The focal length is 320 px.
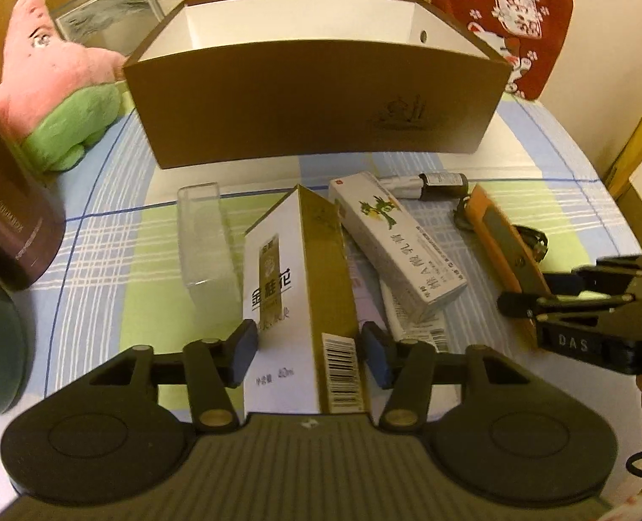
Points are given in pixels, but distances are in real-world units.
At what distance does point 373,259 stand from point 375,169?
112 millimetres

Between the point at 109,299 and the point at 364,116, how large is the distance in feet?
0.866

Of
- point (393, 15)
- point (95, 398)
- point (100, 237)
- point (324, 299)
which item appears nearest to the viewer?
point (95, 398)

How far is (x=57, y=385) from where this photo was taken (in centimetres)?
16.2

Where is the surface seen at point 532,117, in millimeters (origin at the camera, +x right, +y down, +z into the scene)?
(339, -222, 380)

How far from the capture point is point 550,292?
0.186m

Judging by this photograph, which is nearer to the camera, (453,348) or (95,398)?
(95,398)

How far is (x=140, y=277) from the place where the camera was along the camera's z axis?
21.8 cm

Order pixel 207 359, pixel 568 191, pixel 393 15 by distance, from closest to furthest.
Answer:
pixel 207 359
pixel 568 191
pixel 393 15

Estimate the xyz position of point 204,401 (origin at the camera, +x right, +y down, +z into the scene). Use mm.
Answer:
(-27, 34, 66)

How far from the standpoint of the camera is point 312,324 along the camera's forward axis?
130mm

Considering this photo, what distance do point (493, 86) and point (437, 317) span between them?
0.220 m

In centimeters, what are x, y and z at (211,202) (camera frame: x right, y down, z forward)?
(-7.1, -3.8, 19.4)

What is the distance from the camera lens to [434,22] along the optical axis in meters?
0.314

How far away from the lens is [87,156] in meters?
0.285

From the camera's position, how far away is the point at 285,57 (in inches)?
7.76

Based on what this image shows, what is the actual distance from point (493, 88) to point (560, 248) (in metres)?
0.172

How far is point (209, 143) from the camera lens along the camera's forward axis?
260 mm

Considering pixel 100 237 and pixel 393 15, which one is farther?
pixel 393 15

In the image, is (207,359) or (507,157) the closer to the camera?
(207,359)

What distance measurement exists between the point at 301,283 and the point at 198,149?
19.5 centimetres

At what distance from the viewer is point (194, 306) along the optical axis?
0.210 metres

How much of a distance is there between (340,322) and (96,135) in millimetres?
362
